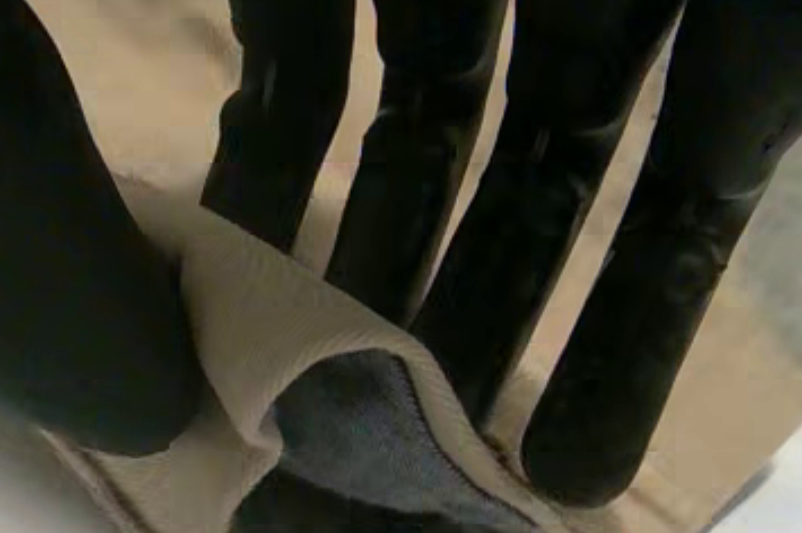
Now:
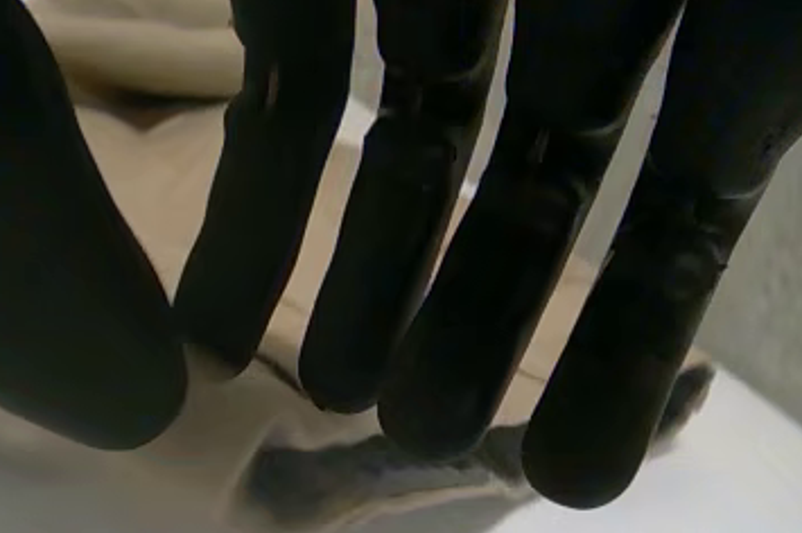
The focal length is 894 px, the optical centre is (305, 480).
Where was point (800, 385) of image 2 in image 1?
[790, 322]
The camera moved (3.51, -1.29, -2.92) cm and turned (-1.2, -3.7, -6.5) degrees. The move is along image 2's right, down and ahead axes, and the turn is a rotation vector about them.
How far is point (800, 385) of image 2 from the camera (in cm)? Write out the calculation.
Match in image 1: (790, 322)
Lens distortion: small
Corrected for the turn = (790, 322) rotated by (1.2, 3.7, 6.5) degrees = (886, 358)
Shift in x = 886 - 800 = 86 px
Pixels from centre = 886 - 305 = 581 px
Depth = (focal length * move right - pixels from centre * move ahead) / shift = (894 * 3.51 - 581 * (-2.92)) / 86 = (3137.94 - (-1696.52)) / 86 = 4834.46 / 86 = 56.2 cm
